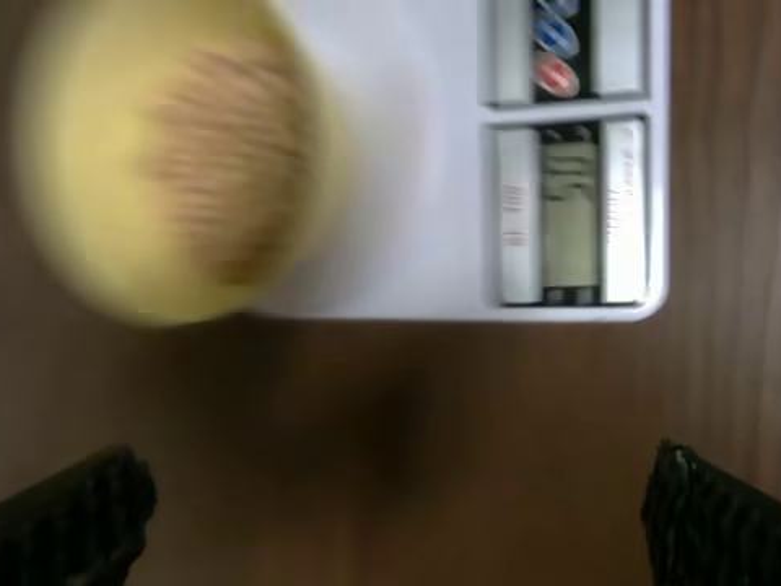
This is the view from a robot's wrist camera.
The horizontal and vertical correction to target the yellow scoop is 9.1 cm left and 3.2 cm up.
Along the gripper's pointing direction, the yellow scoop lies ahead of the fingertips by 15.0 cm.
